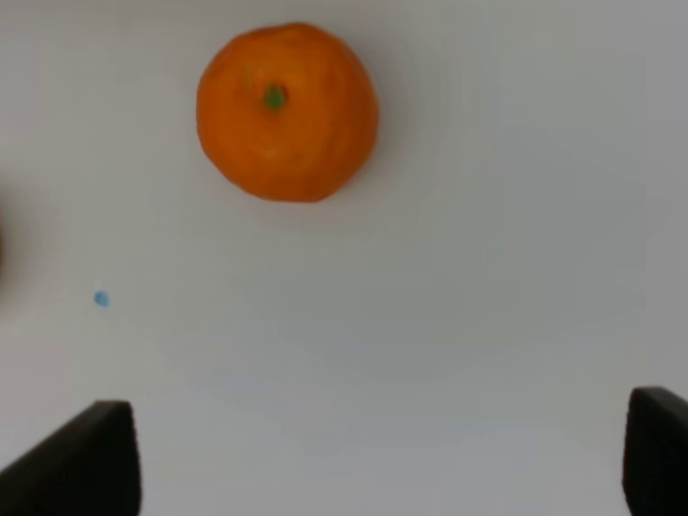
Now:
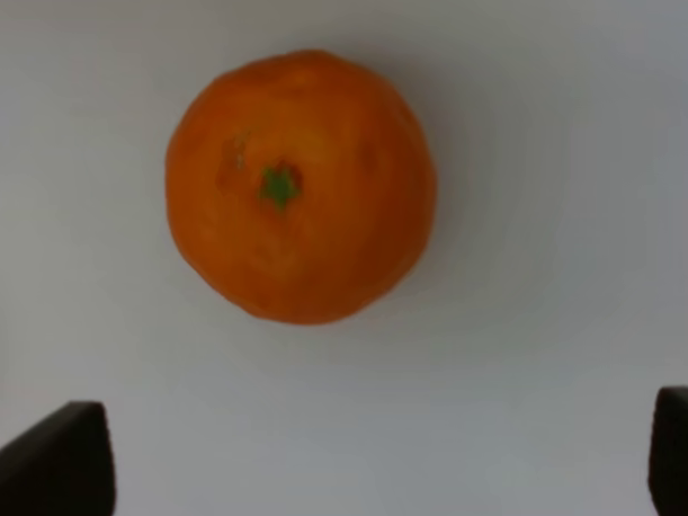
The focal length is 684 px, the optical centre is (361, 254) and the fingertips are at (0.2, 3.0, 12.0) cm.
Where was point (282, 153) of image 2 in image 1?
[276, 76]
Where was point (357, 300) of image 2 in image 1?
[325, 184]
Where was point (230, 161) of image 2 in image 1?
[242, 82]
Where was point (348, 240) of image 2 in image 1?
[316, 132]
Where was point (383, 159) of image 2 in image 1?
[338, 80]
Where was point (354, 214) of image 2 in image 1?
[320, 115]
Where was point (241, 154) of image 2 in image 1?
[250, 78]
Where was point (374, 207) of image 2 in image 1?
[333, 111]
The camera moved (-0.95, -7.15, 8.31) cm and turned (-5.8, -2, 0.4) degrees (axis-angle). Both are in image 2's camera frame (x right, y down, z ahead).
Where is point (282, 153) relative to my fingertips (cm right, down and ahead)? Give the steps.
Match in image 1: (276, 76)
Lens distortion: small
Without the rotation = (276, 76) rotated by (5.8, 2, -0.4) degrees = (296, 1)
Parallax in y = 1 − 153 = -152 px
Pixels from centre = 1 − 254 = -253 px
Depth = (focal length × move down − pixels from centre × move ahead) / parallax = (684 × (-7.15) − (-253) × 8.31) / (-152) = (-4890.6 − (-2102.43)) / (-152) = -2788.17 / (-152) = 18.3 cm
Right of the camera = (x − centre x) × depth / focal length = (282 − 361) × 18.3 / 684 = -2.1 cm
Down from the camera = (y − centre y) × depth / focal length = (153 − 254) × 18.3 / 684 = -2.7 cm
From the fingertips = (right, down, depth) − fingertips = (-2.1, -2.7, 18.3) − (0.2, 3.0, 12.0) = (-2.3, -5.7, 6.3) cm
Would closing now pinch that exact spot? no
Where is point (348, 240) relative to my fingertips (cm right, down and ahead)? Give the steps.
Match in image 1: (316, 132)
Lens distortion: small
Without the rotation = (316, 132) rotated by (5.8, 2, -0.4) degrees = (338, 60)
Parallax in y = 60 − 240 = -180 px
Pixels from centre = 60 − 254 = -194 px
Depth = (focal length × move down − pixels from centre × move ahead) / parallax = (684 × (-7.15) − (-194) × 8.31) / (-180) = (-4890.6 − (-1612.14)) / (-180) = -3278.46 / (-180) = 18.2 cm
Right of the camera = (x − centre x) × depth / focal length = (348 − 361) × 18.2 / 684 = -0.3 cm
Down from the camera = (y − centre y) × depth / focal length = (240 − 254) × 18.2 / 684 = -0.4 cm
From the fingertips = (right, down, depth) − fingertips = (-0.3, -0.4, 18.2) − (0.2, 3.0, 12.0) = (-0.5, -3.4, 6.2) cm
Would closing now pinch that exact spot? no
